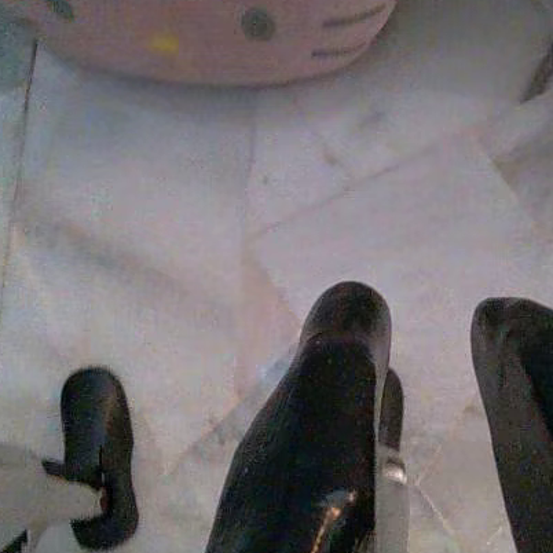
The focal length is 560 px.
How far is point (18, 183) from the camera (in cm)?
64.3
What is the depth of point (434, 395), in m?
0.629
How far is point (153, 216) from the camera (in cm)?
64.2
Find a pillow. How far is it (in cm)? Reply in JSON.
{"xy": [190, 11], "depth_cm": 49.1}
